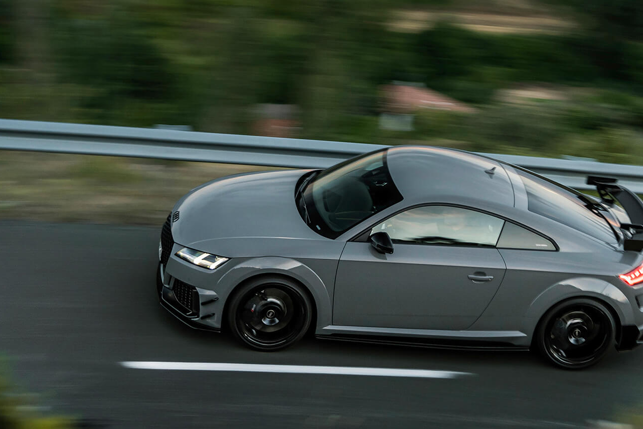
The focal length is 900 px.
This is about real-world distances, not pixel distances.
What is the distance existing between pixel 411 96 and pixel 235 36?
5788 millimetres

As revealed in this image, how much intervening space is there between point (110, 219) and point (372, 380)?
3.55m

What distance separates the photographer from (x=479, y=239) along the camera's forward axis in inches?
259

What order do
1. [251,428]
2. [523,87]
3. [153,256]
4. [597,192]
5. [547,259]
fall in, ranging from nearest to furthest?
1. [251,428]
2. [547,259]
3. [153,256]
4. [597,192]
5. [523,87]

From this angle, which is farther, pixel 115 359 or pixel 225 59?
pixel 225 59

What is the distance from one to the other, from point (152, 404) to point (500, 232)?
2771 mm

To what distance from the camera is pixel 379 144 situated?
11518 mm

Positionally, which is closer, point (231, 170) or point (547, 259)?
point (547, 259)

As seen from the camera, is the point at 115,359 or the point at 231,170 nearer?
the point at 115,359

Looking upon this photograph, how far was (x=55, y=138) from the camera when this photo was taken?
9.33 m

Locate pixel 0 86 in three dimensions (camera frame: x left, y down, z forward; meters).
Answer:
(4.70, -1.88, 13.35)

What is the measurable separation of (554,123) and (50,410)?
426 inches

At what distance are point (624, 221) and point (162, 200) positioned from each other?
14.7ft

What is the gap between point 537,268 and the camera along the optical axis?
6564 millimetres

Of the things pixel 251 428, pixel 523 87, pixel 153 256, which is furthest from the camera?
pixel 523 87

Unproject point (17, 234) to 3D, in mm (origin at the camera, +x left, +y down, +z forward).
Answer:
(2739, 183, 8153)

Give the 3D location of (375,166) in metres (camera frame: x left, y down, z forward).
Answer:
(-0.43, -0.38, 7.21)

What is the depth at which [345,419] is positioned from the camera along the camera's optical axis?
5.84 m

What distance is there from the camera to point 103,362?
621 cm

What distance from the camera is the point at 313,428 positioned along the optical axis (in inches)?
224

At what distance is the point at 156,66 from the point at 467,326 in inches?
442

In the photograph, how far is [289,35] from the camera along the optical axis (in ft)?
57.9

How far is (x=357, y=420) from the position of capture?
5.86m
